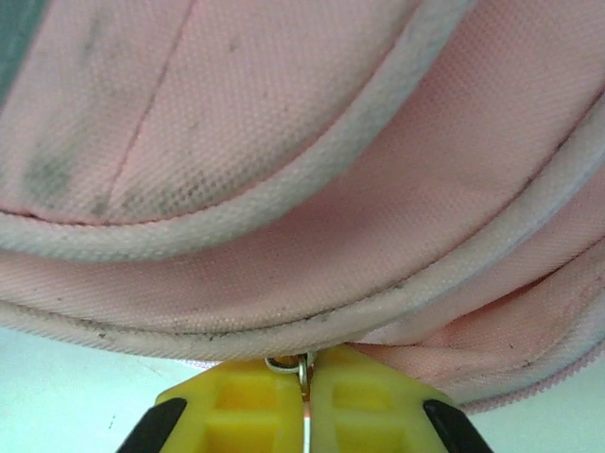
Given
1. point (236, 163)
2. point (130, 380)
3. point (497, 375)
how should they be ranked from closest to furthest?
point (236, 163) → point (497, 375) → point (130, 380)

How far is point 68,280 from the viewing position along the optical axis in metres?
0.06

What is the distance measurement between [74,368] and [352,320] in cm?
16.8

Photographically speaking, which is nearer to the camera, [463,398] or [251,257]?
[251,257]

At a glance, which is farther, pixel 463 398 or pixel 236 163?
pixel 463 398

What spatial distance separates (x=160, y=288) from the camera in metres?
0.07

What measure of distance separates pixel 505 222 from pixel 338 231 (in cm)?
2.8

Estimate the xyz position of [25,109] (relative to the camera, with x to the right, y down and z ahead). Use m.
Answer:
(-0.042, -0.018, 0.056)

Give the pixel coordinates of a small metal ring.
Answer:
(287,362)

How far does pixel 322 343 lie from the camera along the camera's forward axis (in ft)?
0.22

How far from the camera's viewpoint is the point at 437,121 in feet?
0.20

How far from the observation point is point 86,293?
63 millimetres

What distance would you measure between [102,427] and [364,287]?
0.553ft

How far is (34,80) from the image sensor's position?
0.06 meters

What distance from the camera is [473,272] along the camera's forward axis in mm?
64

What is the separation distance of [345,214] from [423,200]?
0.01 m

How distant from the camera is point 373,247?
67 millimetres

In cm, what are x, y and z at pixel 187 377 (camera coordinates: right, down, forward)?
(-5.0, 6.7, 16.4)
